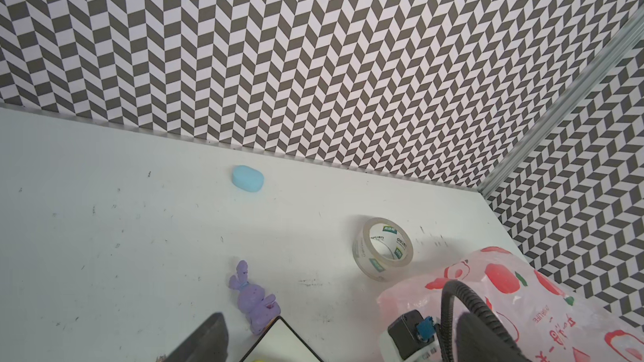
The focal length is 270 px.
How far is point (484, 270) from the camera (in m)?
0.42
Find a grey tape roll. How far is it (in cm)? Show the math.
Location: (390, 240)
Endpoints: (362, 271), (401, 227)
Size in the image = sqrt((401 - 362)**2 + (271 - 227)**2) = 59 px
True size ~ 11.2 cm
Distance = focal length * true size / size in the image = 270 * 11.2 / 59 = 51.3 cm
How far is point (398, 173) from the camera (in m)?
0.76
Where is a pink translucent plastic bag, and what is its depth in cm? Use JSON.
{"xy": [567, 333], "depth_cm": 35.3}
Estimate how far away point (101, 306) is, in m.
0.32
